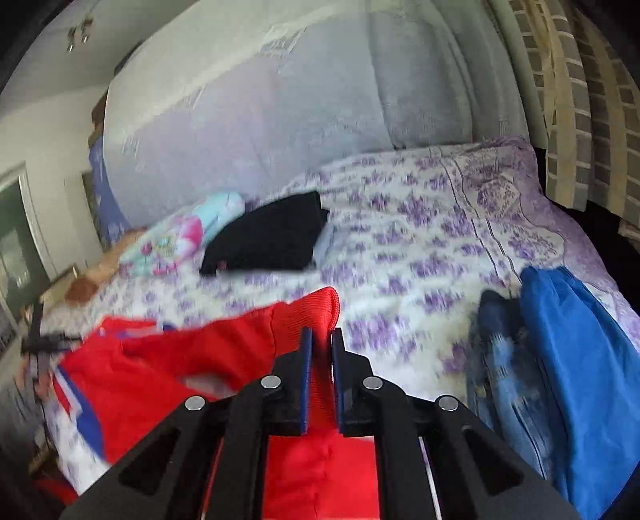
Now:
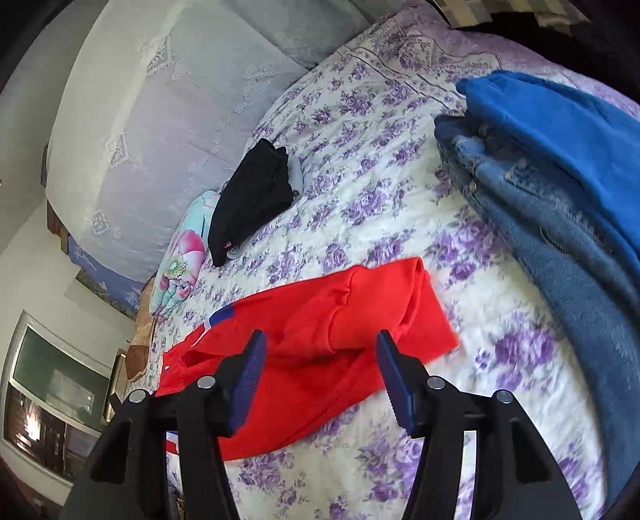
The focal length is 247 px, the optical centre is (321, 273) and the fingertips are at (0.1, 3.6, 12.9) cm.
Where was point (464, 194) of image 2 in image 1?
[468, 386]
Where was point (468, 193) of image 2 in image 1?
[473, 391]
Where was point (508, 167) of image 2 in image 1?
[522, 392]
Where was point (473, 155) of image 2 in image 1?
[501, 365]
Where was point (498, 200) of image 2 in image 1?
[494, 417]
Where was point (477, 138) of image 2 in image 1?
[511, 340]
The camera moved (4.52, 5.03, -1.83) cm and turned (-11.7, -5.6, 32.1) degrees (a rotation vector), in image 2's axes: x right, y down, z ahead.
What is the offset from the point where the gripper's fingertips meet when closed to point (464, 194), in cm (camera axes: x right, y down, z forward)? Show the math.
Same point in image 1: (468, 386)
Lens distortion: too large to triangulate
Depth ~ 18.2 cm
Right of the camera ~ 12.4 cm
Down from the camera ~ -6.9 cm
From the fingertips = (right, down, depth) - fingertips = (12.4, -6.9, 18.2) - (0.1, 3.6, 12.9) = (12.3, -10.5, 5.3) cm
If I closed now, would that point be between the fingertips? no
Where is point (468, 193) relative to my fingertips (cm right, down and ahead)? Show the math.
Same point in image 1: (473, 391)
Lens distortion: too large to triangulate
Depth ~ 17.4 cm
Right of the camera ~ 12.4 cm
Down from the camera ~ -6.8 cm
From the fingertips = (right, down, depth) - fingertips = (12.4, -6.8, 17.4) - (0.1, 3.6, 12.9) = (12.3, -10.4, 4.5) cm
If I closed now, would that point be between the fingertips? no
